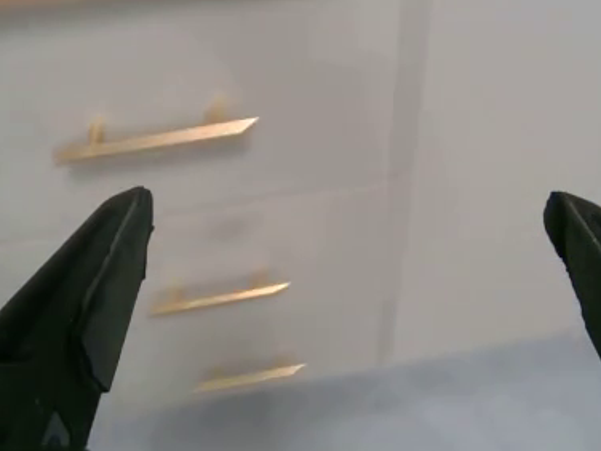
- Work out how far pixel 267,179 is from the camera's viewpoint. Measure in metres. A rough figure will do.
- 0.49 metres
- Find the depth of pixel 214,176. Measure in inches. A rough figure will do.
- 19 inches
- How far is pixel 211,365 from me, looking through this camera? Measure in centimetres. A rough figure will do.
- 74 centimetres
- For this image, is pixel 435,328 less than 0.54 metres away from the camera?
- no
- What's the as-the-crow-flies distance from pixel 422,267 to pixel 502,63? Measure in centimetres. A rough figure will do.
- 29 centimetres
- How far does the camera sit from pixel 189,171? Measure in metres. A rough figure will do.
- 0.47 metres
